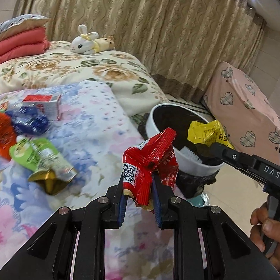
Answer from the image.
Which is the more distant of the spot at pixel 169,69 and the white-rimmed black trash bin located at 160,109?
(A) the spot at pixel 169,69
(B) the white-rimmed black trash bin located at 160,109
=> A
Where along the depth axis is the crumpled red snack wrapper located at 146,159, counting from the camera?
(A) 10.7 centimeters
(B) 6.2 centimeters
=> A
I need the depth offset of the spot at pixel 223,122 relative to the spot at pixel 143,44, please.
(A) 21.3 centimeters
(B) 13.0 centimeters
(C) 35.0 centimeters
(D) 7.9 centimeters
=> A
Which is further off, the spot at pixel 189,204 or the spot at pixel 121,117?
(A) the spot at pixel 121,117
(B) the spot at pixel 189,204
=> A
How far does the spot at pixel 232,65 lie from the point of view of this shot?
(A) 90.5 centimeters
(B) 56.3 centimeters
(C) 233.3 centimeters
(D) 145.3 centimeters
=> D
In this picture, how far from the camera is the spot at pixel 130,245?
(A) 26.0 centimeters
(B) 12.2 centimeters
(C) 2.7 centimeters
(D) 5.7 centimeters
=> B
